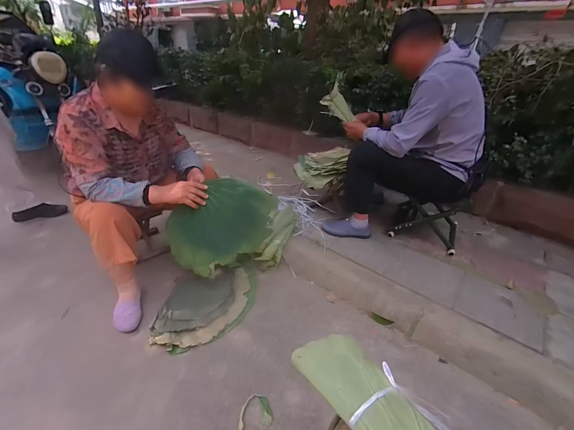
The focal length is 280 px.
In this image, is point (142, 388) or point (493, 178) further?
point (493, 178)

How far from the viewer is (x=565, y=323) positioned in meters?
1.052

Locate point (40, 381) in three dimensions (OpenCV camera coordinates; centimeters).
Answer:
(-77.8, 52.5, 87.2)

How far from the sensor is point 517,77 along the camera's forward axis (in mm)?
1668

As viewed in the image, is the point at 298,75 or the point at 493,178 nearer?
the point at 493,178

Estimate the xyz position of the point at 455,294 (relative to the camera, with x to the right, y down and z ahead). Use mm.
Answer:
(717, 340, 1177)

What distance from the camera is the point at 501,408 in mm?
900

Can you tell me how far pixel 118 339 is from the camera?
1.015 metres

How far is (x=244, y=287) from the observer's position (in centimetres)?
124.4

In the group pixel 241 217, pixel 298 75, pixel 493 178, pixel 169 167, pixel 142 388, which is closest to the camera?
pixel 142 388

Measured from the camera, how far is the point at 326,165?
1534 mm

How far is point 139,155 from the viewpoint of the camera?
1108mm

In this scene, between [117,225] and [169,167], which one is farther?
[169,167]

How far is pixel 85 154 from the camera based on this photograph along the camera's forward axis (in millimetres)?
931

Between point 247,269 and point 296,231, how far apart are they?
1.185 ft

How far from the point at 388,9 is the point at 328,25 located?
493mm

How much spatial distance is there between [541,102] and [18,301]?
2.670 m

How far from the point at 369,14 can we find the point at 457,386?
230.6 centimetres

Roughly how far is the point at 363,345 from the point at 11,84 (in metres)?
2.590

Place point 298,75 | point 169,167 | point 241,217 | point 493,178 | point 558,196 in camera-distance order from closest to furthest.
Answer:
point 241,217
point 169,167
point 558,196
point 493,178
point 298,75

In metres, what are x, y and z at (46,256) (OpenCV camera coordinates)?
(-1.220, 0.213, 1.400)

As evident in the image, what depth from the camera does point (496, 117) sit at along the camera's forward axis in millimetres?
1511

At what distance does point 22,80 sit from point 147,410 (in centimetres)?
214.8
